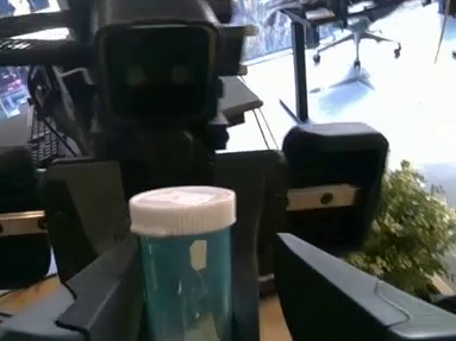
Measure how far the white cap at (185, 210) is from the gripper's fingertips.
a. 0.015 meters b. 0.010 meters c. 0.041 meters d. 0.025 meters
d
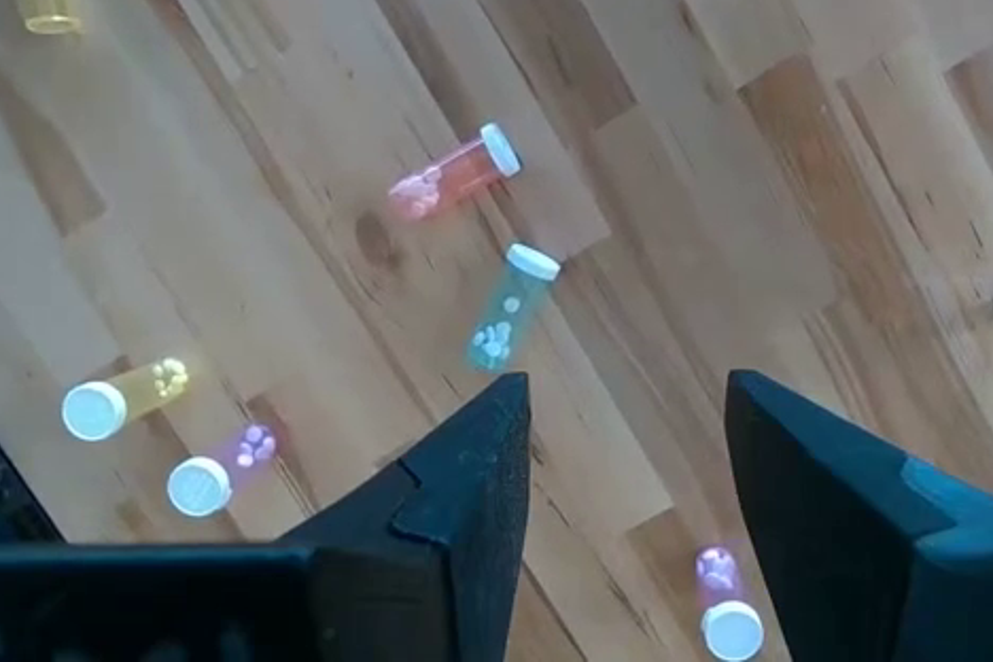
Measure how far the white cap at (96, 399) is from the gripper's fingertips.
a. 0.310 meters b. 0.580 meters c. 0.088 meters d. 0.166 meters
a
